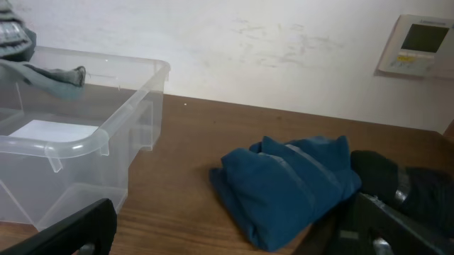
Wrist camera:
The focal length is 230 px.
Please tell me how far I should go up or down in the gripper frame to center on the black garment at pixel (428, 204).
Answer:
down: 163 mm
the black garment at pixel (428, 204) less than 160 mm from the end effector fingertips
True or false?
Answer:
false
